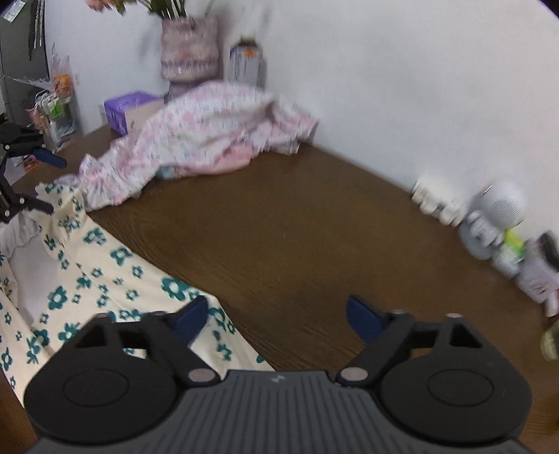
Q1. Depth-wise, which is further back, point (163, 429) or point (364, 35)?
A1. Point (364, 35).

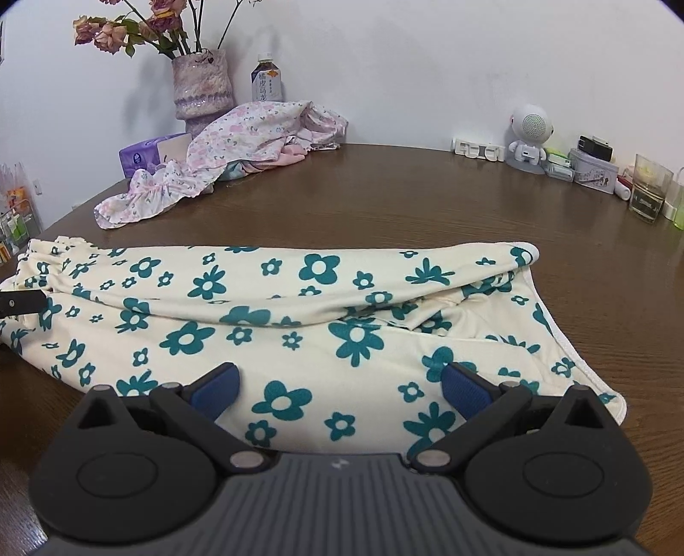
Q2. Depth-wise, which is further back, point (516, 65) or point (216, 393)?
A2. Point (516, 65).

